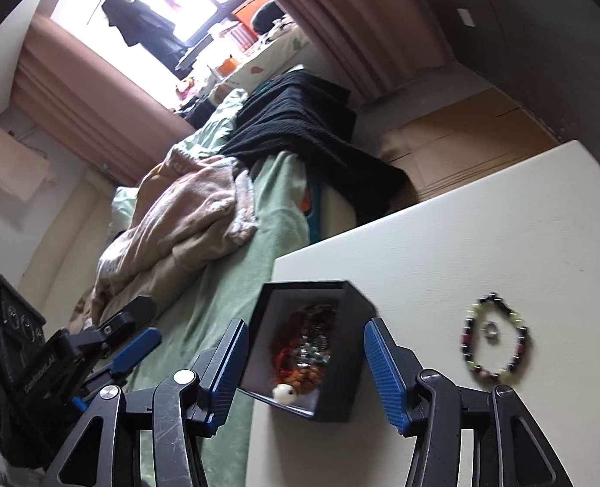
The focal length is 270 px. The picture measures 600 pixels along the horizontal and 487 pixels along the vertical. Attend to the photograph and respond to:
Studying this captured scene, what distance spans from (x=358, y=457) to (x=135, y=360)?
203 millimetres

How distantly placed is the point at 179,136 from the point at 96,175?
3.295 ft

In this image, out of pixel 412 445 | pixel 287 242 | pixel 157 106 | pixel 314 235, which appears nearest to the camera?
pixel 412 445

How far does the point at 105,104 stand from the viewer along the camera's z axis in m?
1.321

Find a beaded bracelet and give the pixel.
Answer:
[496, 333]

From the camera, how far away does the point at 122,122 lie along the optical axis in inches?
57.66

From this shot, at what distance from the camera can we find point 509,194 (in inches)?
7.88

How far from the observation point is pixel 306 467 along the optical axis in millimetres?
181

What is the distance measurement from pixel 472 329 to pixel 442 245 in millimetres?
88

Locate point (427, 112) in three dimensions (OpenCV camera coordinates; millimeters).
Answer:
(589, -619, 1042)

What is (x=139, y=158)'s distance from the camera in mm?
1761

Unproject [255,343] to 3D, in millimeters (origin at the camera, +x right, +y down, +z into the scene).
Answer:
(-45, 99, 252)

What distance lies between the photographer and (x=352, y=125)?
1.042m

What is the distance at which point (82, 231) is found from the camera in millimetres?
1660

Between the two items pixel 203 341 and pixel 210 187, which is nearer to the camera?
pixel 203 341

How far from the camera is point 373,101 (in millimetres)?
1362

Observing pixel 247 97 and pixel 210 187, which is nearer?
pixel 210 187

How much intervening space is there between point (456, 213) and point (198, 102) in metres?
1.892
